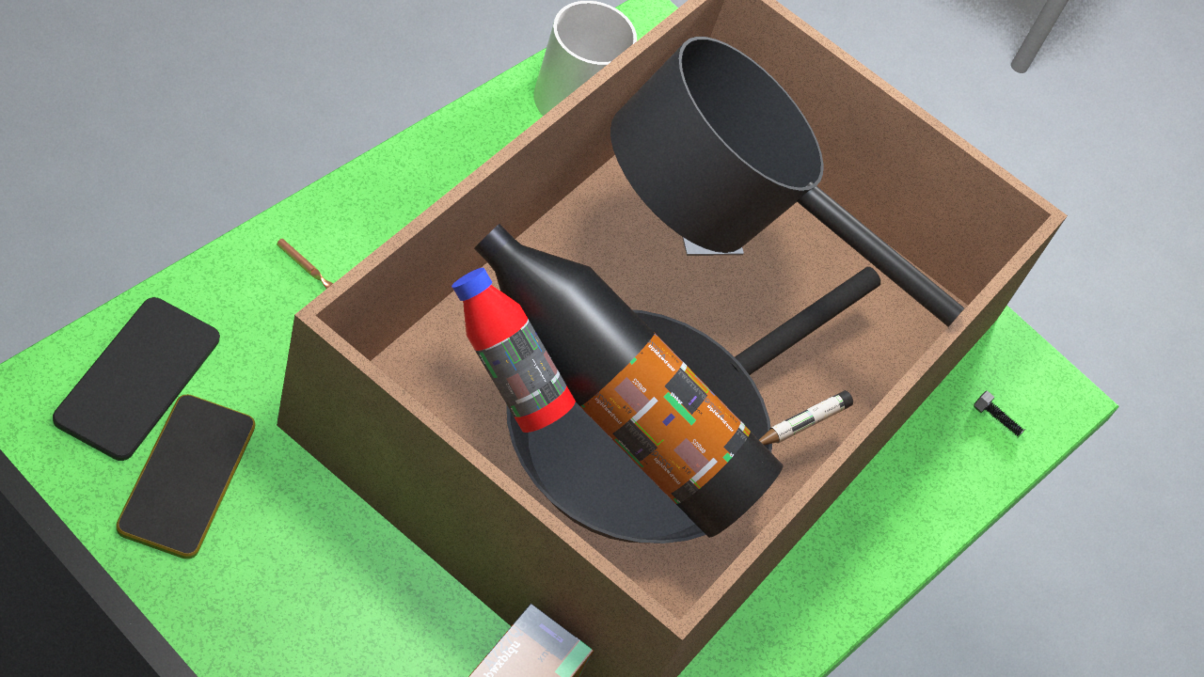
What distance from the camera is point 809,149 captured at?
5.807 feet

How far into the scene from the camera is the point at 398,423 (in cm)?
155.8

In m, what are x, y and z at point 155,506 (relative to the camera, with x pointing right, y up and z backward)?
(-0.368, -0.138, -1.621)

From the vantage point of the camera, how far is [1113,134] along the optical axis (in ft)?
10.134

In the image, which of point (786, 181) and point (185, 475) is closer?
point (185, 475)

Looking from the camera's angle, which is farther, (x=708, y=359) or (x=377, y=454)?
(x=708, y=359)

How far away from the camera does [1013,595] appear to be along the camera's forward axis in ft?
8.423

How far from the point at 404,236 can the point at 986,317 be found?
1.813 ft

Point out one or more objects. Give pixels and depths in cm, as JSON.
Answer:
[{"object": "bottle", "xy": [636, 385], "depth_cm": 160.8}]

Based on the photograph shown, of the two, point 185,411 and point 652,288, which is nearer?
point 185,411

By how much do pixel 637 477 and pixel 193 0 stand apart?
139.1 cm

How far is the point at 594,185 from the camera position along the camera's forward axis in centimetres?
192.2

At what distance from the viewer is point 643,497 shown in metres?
1.730

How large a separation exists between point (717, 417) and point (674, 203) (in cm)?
19.4

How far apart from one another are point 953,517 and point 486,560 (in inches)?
18.16

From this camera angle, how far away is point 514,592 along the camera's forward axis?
1601 mm

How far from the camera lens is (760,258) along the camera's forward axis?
1.917 meters

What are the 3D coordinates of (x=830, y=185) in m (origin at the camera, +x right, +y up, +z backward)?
(0.228, 0.153, -1.966)
